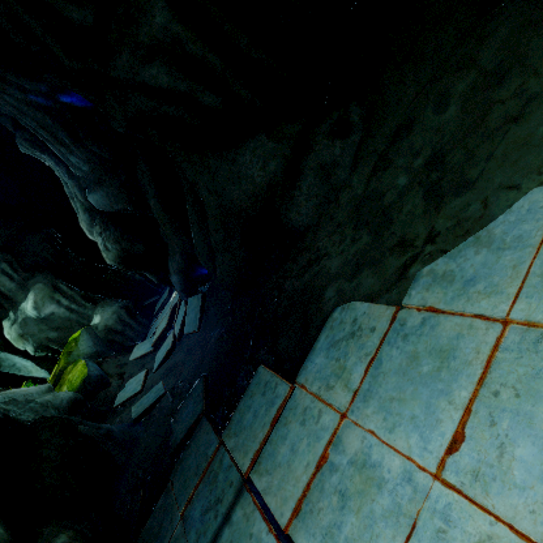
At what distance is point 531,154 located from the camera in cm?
243

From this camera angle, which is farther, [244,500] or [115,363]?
[115,363]

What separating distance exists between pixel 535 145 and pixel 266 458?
106 inches

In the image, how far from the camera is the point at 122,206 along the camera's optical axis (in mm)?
7873

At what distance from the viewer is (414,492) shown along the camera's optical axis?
76.3 inches

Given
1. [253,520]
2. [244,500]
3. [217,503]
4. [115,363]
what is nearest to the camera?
[253,520]

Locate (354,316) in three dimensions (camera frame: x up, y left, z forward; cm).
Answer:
(-34, -61, 313)

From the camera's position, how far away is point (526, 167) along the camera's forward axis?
7.95 ft

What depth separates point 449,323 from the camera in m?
2.32

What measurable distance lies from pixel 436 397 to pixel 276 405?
1.52 m

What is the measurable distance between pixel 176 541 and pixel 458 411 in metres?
3.03

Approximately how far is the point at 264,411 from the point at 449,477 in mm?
1827

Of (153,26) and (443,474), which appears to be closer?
(443,474)

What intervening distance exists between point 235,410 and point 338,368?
143 cm

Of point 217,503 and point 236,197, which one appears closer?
point 217,503

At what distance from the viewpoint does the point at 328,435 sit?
104 inches

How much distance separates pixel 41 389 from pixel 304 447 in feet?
25.6

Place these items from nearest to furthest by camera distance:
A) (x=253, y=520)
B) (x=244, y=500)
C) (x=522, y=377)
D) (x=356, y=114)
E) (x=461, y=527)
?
(x=461, y=527)
(x=522, y=377)
(x=253, y=520)
(x=244, y=500)
(x=356, y=114)

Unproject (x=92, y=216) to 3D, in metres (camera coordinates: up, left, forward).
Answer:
(1.16, 3.85, 8.90)

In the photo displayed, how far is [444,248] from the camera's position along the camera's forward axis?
2.67 m

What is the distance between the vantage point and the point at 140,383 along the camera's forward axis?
9.02m

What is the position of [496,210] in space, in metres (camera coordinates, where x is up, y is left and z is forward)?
(0.34, -1.29, 2.45)

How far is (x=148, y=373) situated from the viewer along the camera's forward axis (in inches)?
369
